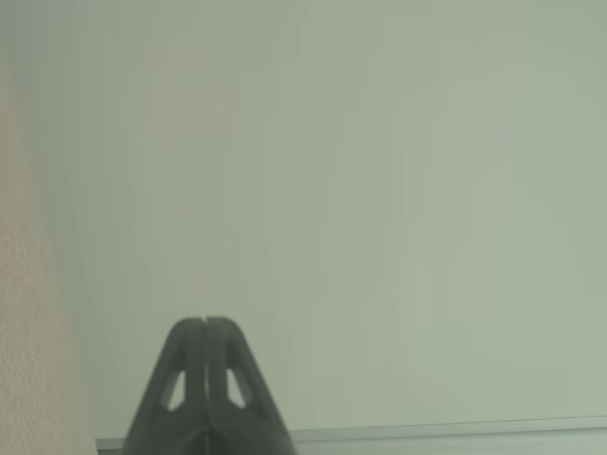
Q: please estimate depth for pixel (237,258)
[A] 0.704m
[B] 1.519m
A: [A]
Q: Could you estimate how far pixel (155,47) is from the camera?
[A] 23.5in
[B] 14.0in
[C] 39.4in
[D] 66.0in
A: [A]
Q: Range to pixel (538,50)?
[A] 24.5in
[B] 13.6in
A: [A]
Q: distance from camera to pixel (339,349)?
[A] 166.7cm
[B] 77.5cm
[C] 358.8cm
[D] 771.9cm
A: [B]
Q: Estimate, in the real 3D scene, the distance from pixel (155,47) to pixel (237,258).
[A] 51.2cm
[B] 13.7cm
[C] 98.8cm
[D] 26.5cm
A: [D]
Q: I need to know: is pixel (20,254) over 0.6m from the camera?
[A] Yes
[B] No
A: [B]
